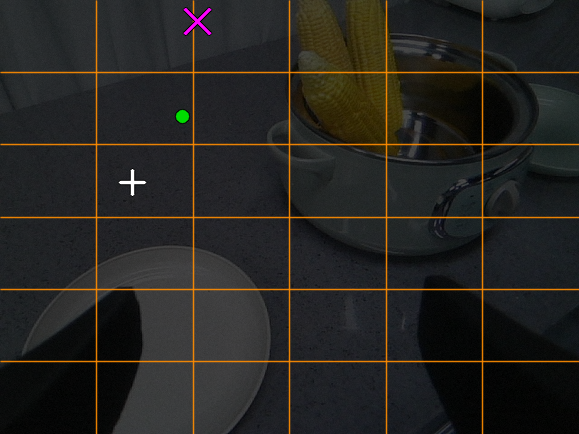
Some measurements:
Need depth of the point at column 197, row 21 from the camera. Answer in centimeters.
73.2 cm
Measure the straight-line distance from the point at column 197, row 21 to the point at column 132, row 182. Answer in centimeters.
32.9 cm
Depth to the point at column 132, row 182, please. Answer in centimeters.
54.6 cm
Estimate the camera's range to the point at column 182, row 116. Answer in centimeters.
65.1 cm
